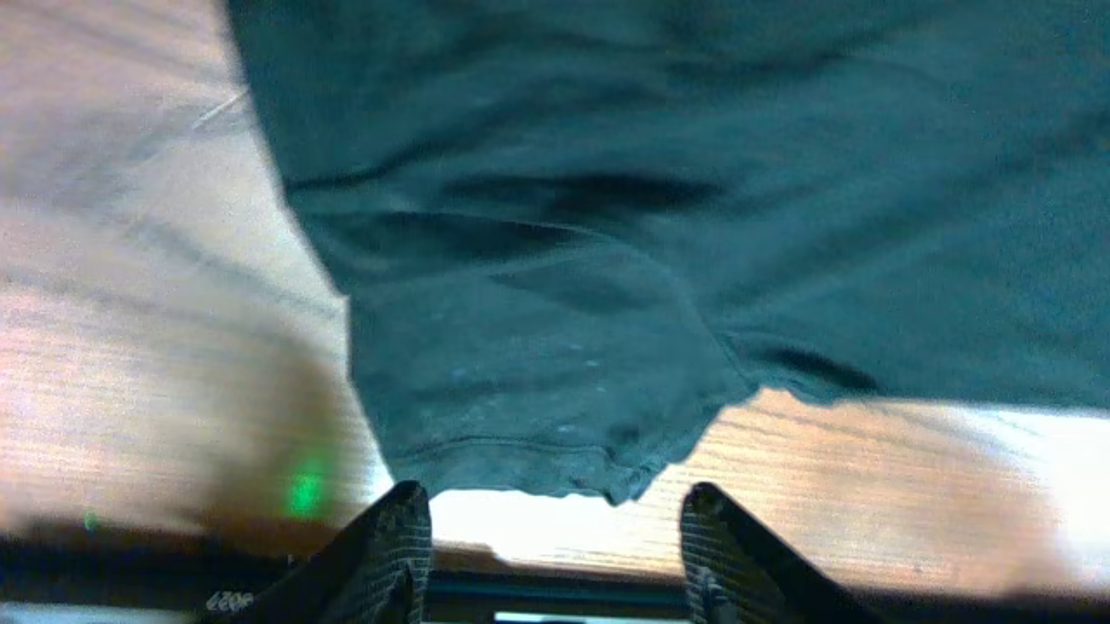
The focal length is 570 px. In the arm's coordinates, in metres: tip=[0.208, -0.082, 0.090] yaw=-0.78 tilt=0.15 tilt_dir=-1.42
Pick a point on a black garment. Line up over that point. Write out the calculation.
Black garment: at (656, 205)
Where the gripper would land: (518, 251)
Error right in the image ≈ 0.045 m
Error up in the image ≈ 0.015 m
Image right, in the arm's axes = (cos(yaw), sin(yaw)) = (cos(-0.78), sin(-0.78)) = (0.711, -0.703)
Image up, in the arm's axes = (-sin(yaw), cos(yaw)) = (0.703, 0.711)
Move = error right × image right + error up × image up = 0.045 × (0.711, -0.703) + 0.015 × (0.703, 0.711) = (0.043, -0.021) m
Target = tip + move = (0.208, -0.082) + (0.043, -0.021) = (0.251, -0.103) m
Distance to move = √(0.043² + (-0.021)²) = 0.048 m
Already lined up (within 0.02 m)? 0.048 ≥ 0.02, so no
